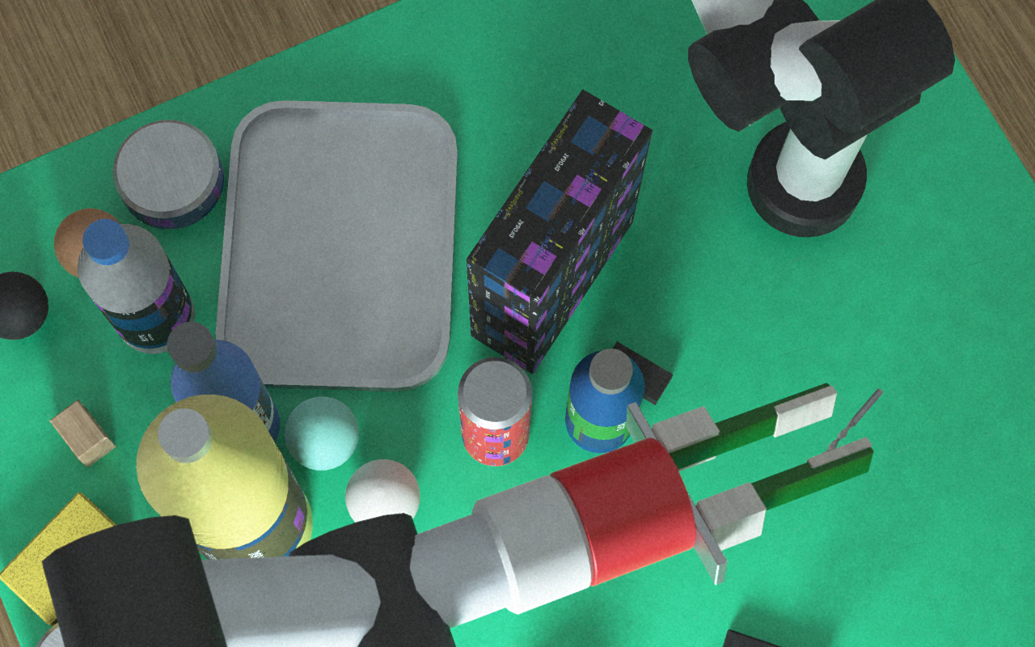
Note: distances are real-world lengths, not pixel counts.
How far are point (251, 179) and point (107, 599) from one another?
2.227 feet

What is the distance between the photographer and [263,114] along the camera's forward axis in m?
1.392

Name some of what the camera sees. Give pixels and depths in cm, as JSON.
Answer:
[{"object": "bottle", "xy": [223, 479], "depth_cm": 104.2}, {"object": "tray", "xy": [340, 244], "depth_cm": 136.5}]

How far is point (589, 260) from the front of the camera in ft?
4.157

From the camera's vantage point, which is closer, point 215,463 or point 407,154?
point 215,463

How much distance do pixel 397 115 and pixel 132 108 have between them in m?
0.916

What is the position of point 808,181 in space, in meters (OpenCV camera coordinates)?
(0.226, -0.110, 1.310)

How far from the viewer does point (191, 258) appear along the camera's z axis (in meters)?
1.364

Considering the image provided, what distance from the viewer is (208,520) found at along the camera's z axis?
1.061 meters

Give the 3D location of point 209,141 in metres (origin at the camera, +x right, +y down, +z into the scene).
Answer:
(-0.248, -0.147, 1.359)

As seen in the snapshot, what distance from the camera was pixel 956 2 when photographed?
2.269 meters

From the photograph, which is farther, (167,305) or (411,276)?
(411,276)

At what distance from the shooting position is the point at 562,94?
140.9 cm

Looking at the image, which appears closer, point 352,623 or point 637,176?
point 352,623

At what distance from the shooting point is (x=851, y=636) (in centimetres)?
128.1

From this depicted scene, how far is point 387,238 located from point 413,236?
2.1 centimetres

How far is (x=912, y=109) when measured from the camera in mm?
1408

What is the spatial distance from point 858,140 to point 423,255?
359 mm
